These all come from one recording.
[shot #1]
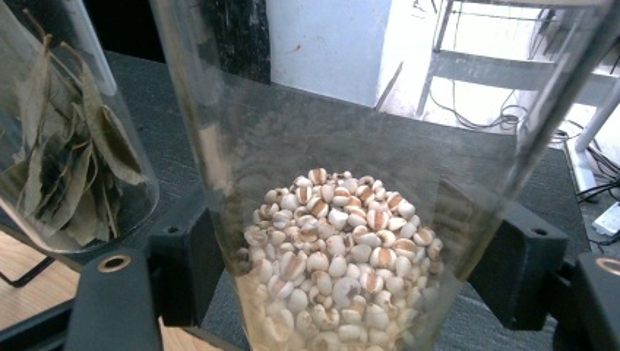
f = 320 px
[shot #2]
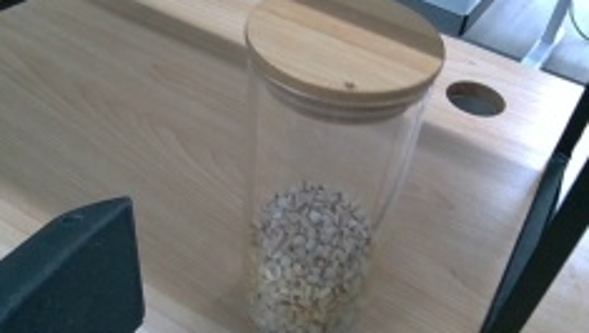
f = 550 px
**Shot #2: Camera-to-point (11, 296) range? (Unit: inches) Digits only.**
2.5

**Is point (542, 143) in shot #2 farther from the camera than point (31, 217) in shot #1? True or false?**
True.

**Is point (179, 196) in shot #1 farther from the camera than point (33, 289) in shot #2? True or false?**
True.

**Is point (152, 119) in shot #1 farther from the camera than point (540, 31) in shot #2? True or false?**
False.

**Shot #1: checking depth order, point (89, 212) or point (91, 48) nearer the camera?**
point (91, 48)

